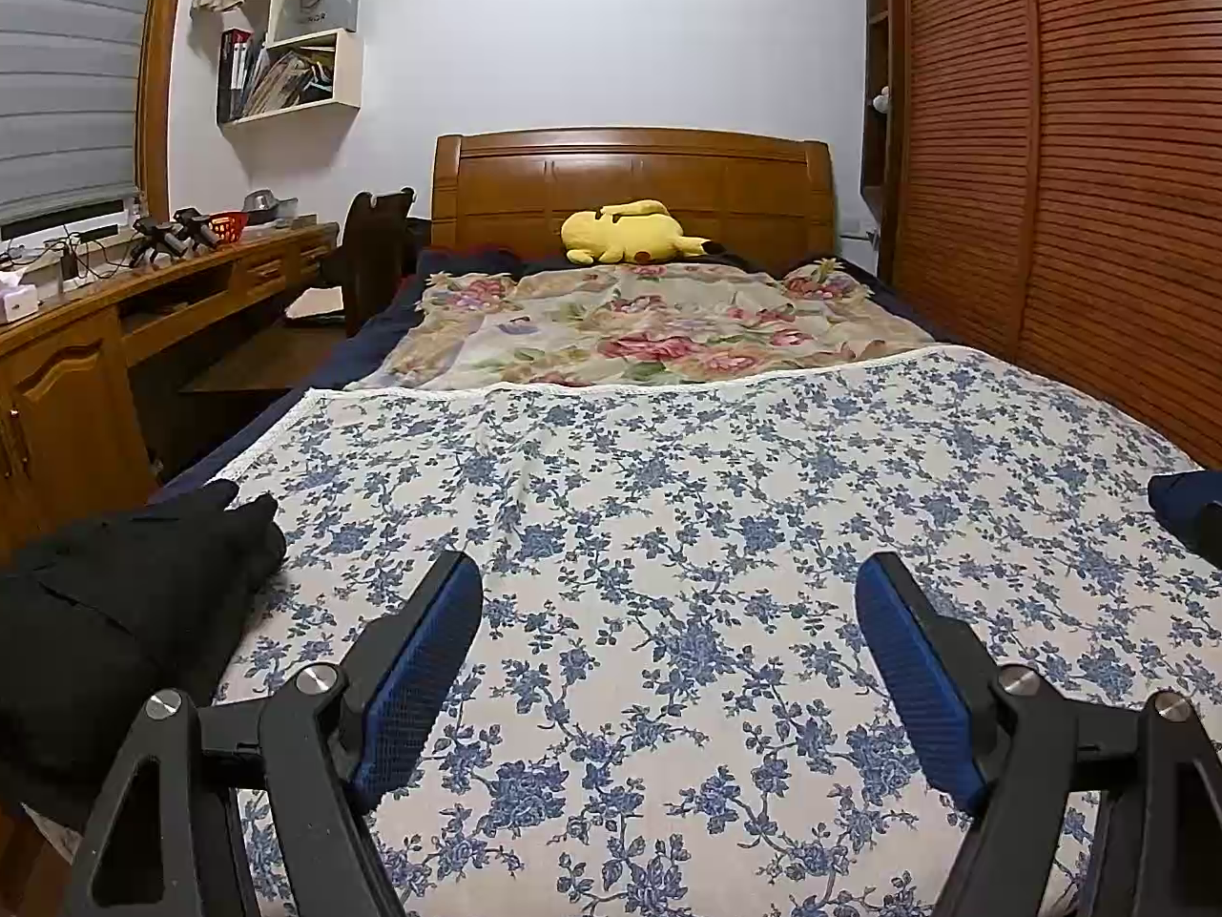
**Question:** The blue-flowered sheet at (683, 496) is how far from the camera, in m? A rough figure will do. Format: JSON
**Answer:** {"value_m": 0.64}

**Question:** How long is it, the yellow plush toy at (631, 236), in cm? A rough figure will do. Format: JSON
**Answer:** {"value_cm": 38}

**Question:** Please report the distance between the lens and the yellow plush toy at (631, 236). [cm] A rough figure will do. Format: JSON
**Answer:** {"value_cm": 177}

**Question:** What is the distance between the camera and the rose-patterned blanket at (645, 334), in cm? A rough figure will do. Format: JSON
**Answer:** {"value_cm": 127}

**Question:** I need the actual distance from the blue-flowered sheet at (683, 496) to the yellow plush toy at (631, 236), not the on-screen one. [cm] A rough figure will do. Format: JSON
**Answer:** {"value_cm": 131}

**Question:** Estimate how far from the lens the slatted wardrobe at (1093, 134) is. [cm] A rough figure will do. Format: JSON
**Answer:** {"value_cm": 84}

